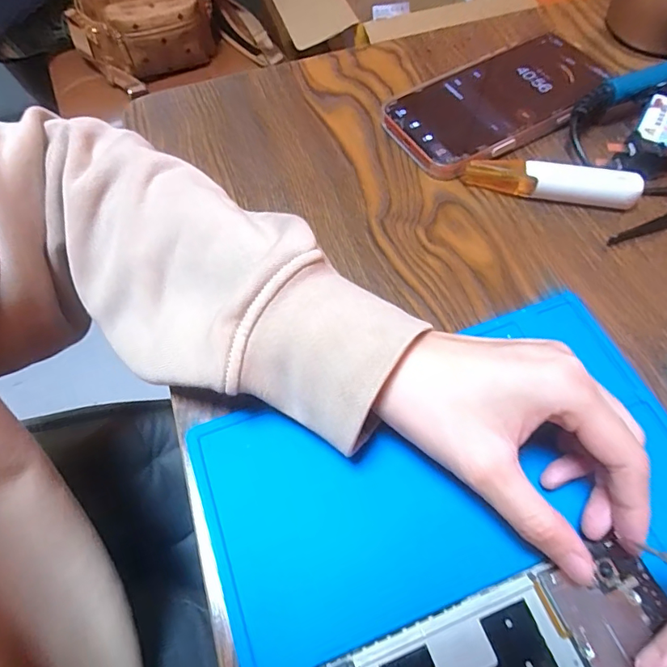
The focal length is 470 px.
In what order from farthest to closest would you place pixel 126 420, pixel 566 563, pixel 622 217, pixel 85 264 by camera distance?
pixel 126 420, pixel 622 217, pixel 85 264, pixel 566 563

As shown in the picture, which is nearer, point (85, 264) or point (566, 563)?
point (566, 563)

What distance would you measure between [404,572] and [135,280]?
19.3cm

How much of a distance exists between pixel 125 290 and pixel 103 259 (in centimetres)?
2.0

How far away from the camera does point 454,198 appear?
1.022ft

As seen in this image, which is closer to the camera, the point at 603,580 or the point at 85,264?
the point at 603,580

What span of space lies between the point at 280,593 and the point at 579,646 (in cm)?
12.4

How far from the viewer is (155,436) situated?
44.7 centimetres

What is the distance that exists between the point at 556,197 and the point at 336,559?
254 mm

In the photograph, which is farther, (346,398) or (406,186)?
(406,186)

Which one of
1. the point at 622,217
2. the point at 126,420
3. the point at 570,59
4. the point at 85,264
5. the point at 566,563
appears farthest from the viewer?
the point at 126,420

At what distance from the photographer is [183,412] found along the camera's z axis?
0.244 m

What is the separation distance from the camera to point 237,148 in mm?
338

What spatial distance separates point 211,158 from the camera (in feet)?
1.096

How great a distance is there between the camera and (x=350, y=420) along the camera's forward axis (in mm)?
194

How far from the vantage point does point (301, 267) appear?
0.695ft

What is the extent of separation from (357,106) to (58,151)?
0.211 m

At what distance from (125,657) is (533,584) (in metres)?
0.262

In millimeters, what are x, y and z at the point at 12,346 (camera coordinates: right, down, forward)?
(-197, 8, 285)

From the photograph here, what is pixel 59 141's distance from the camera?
0.828 feet

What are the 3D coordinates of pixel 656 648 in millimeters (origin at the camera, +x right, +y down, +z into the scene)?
(116, 113, 168)

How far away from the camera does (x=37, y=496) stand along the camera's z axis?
25.8cm

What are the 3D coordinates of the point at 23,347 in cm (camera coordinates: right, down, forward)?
(-19.6, 0.9, 29.3)
